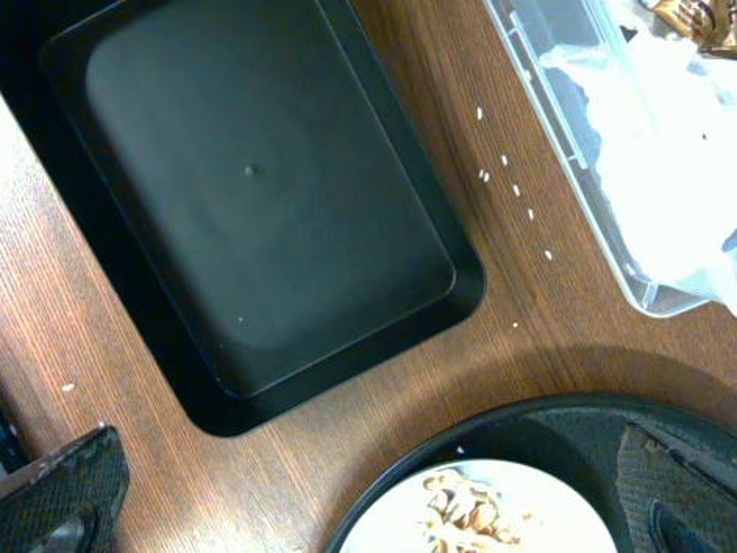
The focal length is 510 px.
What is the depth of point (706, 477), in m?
0.071
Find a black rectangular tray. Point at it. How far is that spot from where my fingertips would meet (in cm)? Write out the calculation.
Where the fingertips would meet: pixel (370, 453), depth ≈ 9.5 cm
Black rectangular tray: pixel (203, 102), depth ≈ 30.8 cm
Forward = object depth - fingertip depth = 30.8 - 9.5 = 21.3 cm
Right of the fingertips ≈ -10.4 cm
Down from the fingertips ≈ -13.9 cm
Total distance = sqrt(forward^2 + right^2 + down^2) = sqrt(21.3^2 + (-10.4)^2 + (-13.9)^2) = 27.5 cm
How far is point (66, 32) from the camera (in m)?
0.302
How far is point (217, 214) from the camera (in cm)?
31.4
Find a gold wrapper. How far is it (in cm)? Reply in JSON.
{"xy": [695, 16], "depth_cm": 28.9}
